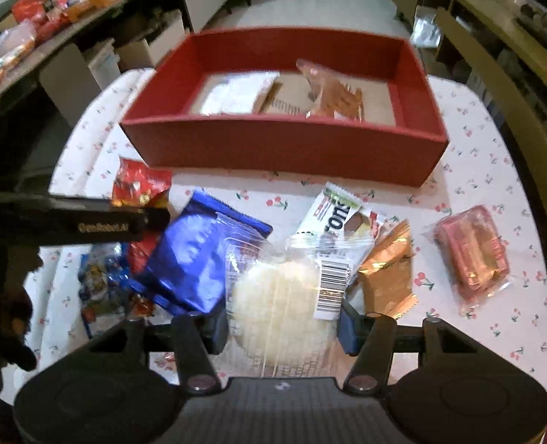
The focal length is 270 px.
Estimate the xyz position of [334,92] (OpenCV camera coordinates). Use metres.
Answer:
(0.063, -0.137, 0.263)

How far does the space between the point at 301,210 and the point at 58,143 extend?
54.8 centimetres

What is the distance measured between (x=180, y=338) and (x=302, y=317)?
0.061 m

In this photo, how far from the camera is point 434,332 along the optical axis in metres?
0.072

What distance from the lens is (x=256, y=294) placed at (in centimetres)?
12.4

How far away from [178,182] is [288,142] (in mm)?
119

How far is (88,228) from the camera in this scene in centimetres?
11.3

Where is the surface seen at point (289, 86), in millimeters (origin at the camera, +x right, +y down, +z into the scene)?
(19, -171, 317)

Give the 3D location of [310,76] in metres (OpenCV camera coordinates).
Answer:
(0.039, -0.159, 0.270)

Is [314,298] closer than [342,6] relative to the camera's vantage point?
Yes

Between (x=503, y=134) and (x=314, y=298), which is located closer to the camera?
(x=314, y=298)

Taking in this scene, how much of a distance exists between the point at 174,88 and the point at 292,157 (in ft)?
0.605

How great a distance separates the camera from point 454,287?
0.193m

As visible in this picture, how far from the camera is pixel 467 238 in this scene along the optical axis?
0.186 metres

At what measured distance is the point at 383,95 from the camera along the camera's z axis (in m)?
0.301

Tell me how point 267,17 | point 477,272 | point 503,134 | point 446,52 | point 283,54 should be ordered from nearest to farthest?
point 477,272
point 283,54
point 503,134
point 446,52
point 267,17

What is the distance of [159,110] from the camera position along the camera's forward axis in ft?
0.892

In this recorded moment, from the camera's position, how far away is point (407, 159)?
0.208 m

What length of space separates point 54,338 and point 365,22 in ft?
5.168

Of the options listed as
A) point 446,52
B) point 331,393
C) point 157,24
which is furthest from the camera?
point 157,24

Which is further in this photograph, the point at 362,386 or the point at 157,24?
the point at 157,24

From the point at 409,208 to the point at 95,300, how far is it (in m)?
0.295

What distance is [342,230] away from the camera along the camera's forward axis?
0.207 metres
